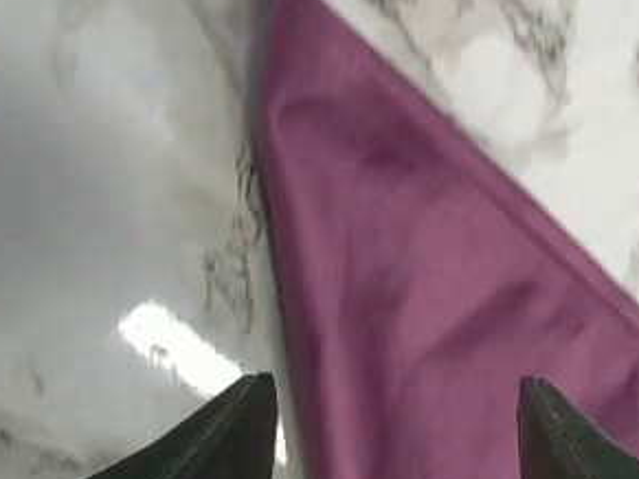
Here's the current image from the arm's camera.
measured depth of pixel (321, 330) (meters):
0.204
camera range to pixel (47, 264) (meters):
0.173
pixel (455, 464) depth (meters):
0.238
